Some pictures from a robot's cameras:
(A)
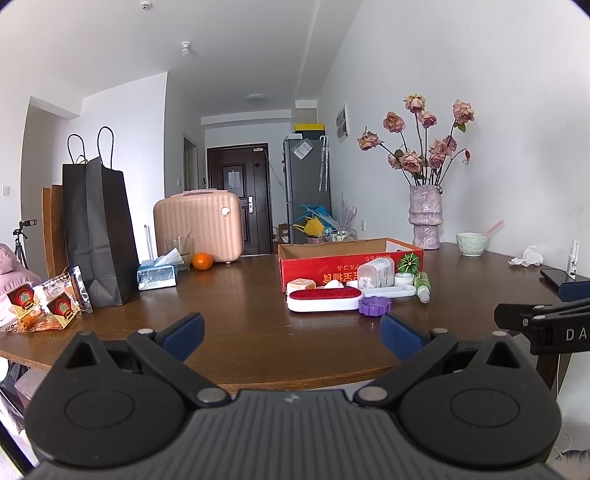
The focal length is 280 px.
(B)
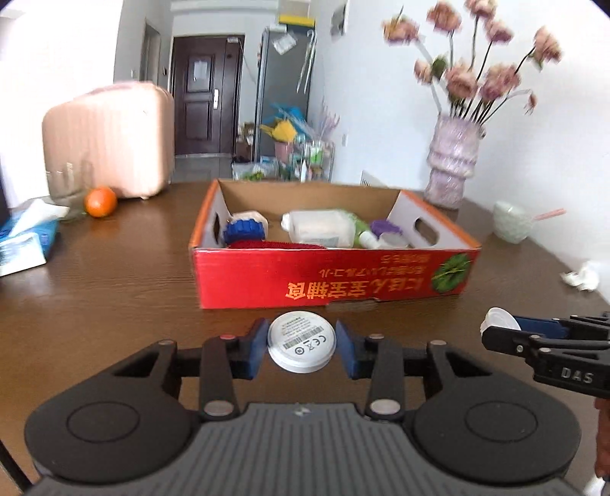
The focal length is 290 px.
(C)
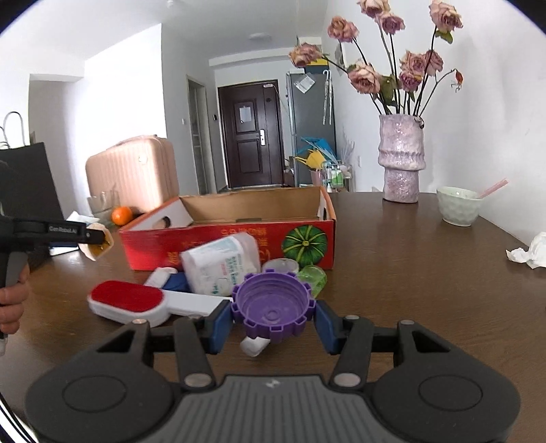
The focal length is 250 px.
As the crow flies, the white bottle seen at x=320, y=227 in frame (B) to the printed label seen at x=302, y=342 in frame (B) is 10 in.
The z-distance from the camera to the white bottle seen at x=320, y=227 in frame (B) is 15 in.
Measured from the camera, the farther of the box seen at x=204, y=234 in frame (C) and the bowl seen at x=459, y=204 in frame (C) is the bowl.
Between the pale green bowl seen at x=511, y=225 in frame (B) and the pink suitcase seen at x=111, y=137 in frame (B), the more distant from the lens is the pale green bowl.
